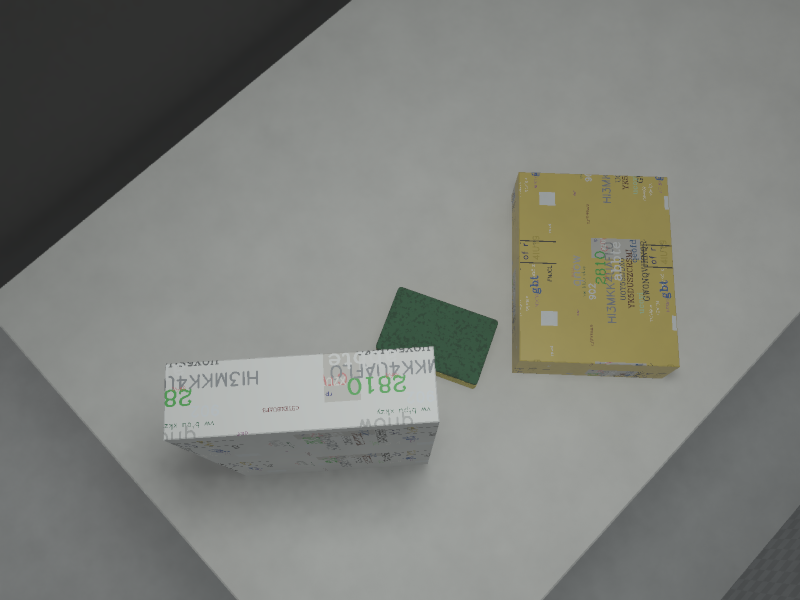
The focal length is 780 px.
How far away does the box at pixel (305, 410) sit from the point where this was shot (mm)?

541 mm

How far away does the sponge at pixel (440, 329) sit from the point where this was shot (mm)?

836 mm

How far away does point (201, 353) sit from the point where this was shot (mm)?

860 mm

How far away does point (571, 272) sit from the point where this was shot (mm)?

822 mm

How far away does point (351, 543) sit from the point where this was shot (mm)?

800 mm

